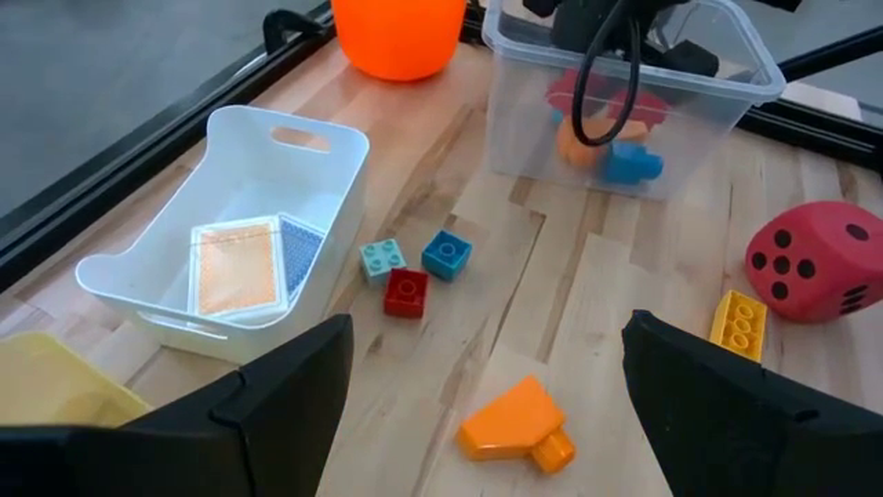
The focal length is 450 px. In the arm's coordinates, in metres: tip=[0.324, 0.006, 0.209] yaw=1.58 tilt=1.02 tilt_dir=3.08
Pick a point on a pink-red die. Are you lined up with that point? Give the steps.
Pink-red die: at (814, 256)
Where the gripper would land if it went straight down: below the picture
Error right in the picture ≈ 0.314 m
Error up in the picture ≈ 0.170 m
Picture right, in the arm's axes = (cos(yaw), sin(yaw)) = (cos(1.58), sin(1.58)) = (-0.009, 1.000)
Picture up, in the arm's axes = (-sin(yaw), cos(yaw)) = (-1.000, -0.009)
Move = error right · picture right + error up · picture up = 0.314 · (-0.009, 1.000) + 0.170 · (-1.000, -0.009) = (-0.173, 0.312) m
New position = tip + move = (0.324, 0.006) + (-0.173, 0.312) = (0.151, 0.318) m
Distance to move = √((-0.173)² + 0.312²) = 0.357 m
Lined up (within 0.02 m)? 0.357 ≥ 0.02, so no
